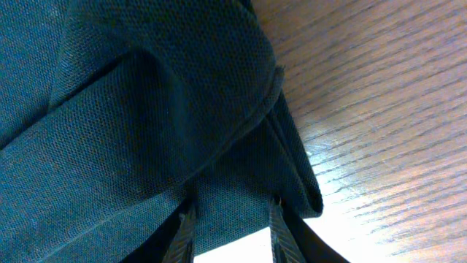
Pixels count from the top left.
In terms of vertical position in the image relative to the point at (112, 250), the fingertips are further up.
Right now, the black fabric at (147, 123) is 4.9 cm from the gripper tips.
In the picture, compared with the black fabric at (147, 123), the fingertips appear lower.
